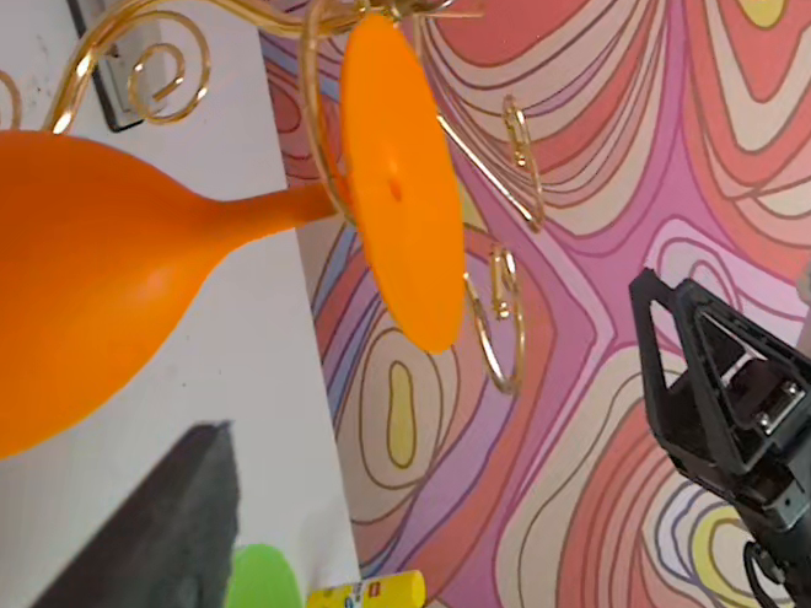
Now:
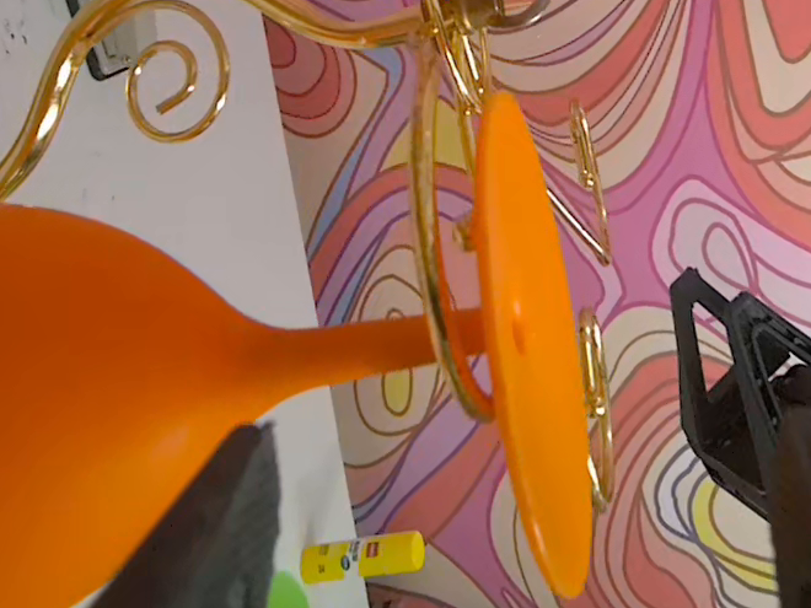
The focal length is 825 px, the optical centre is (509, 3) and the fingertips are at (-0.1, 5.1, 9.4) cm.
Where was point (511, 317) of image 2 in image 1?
[386, 172]
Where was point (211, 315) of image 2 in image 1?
[172, 195]
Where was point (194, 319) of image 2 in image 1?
[159, 199]
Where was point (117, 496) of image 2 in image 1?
[112, 324]
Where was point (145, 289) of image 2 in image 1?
[120, 179]
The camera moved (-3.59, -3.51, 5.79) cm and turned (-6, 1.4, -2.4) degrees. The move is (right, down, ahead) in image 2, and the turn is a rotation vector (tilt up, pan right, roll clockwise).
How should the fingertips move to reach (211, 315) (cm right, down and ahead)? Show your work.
Match in image 1: (172, 195)
Lens distortion: small
With the camera's turn undone = (172, 195) rotated by (6, -1.4, 2.4) degrees = (149, 93)
Parallax in y = 93 - 315 = -222 px
Pixels from centre = 93 - 3 = 90 px
Depth = (focal length * move down - pixels from centre * move ahead) / parallax = (825 * (-3.51) - 90 * 5.79) / (-222) = (-2895.75 - 521.1) / (-222) = -3416.85 / (-222) = 15.4 cm
Right of the camera: about -5.6 cm
Down from the camera: about 5.4 cm
From the fingertips = (right, down, depth) - fingertips = (-5.6, 5.4, 15.4) - (-0.1, 5.1, 9.4) = (-5.5, 0.3, 6.0) cm
Would the fingertips close on that exact spot? no
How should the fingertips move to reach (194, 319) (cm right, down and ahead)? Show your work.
Match in image 1: (159, 199)
Lens distortion: small
With the camera's turn undone = (159, 199) rotated by (6, -1.4, 2.4) degrees = (136, 96)
Parallax in y = 96 - 319 = -223 px
Pixels from centre = 96 - 3 = 93 px
Depth = (focal length * move down - pixels from centre * move ahead) / parallax = (825 * (-3.51) - 93 * 5.79) / (-223) = (-2895.75 - 538.47) / (-223) = -3434.22 / (-223) = 15.4 cm
Right of the camera: about -5.9 cm
Down from the camera: about 5.5 cm
From the fingertips = (right, down, depth) - fingertips = (-5.9, 5.5, 15.4) - (-0.1, 5.1, 9.4) = (-5.8, 0.4, 6.0) cm
Would the fingertips close on that exact spot? no
